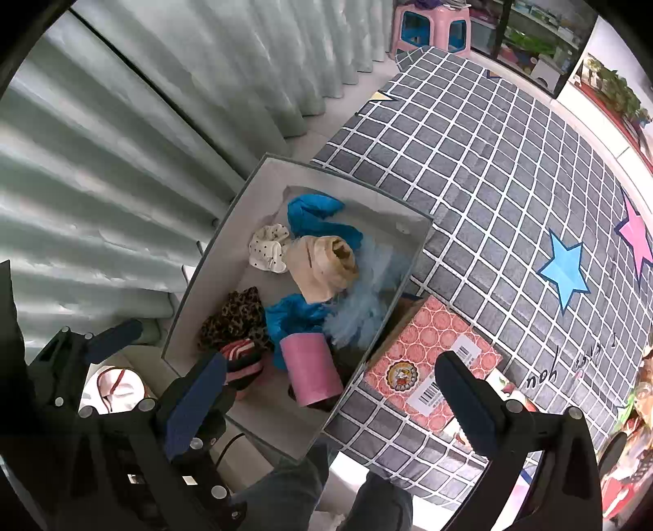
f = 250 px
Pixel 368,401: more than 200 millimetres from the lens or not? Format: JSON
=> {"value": true}
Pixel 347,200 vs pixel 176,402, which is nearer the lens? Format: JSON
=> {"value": "pixel 176,402"}
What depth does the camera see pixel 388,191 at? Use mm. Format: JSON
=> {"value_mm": 324}
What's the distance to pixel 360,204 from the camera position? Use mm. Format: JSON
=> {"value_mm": 282}
